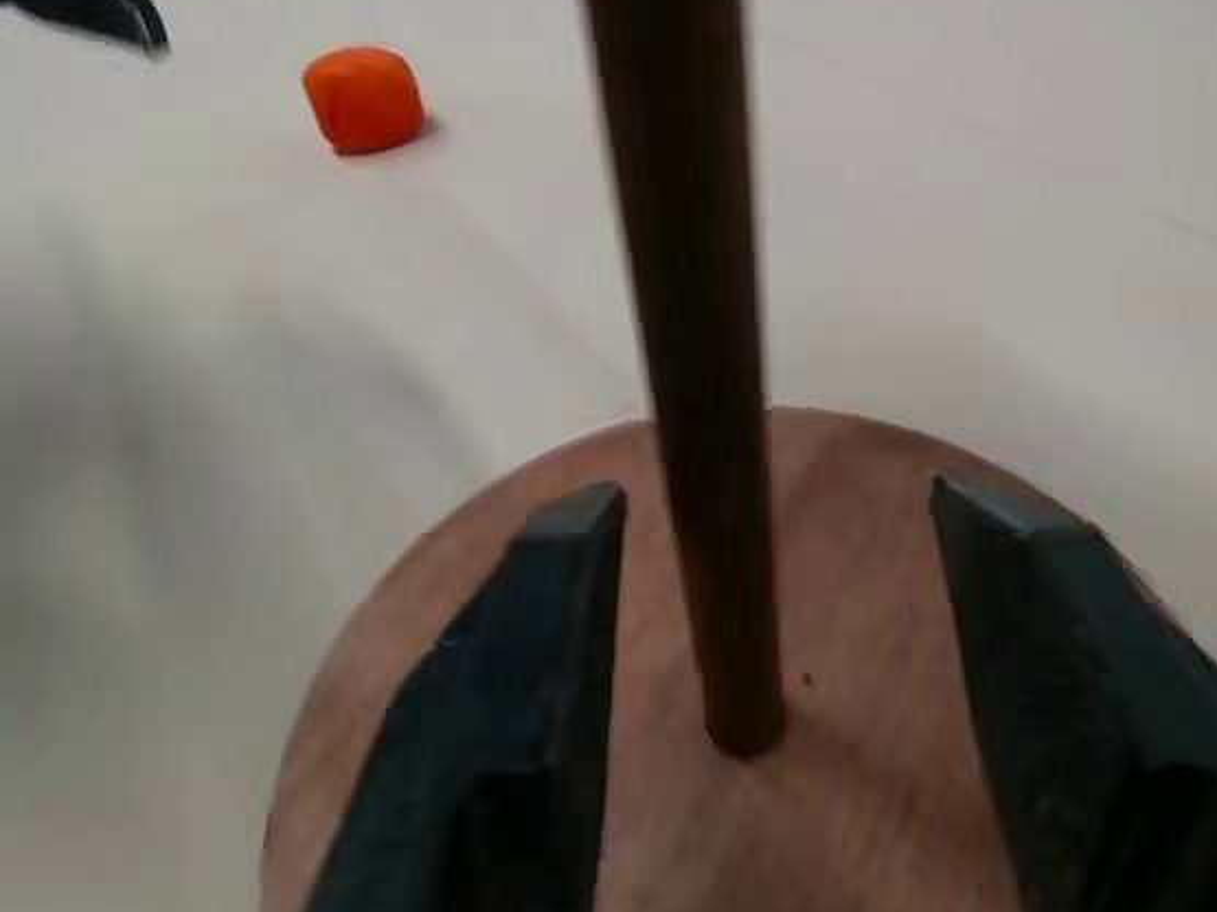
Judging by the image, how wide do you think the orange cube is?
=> Roughly 1.6 inches.
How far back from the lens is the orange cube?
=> Somewhere near 12.6 inches.
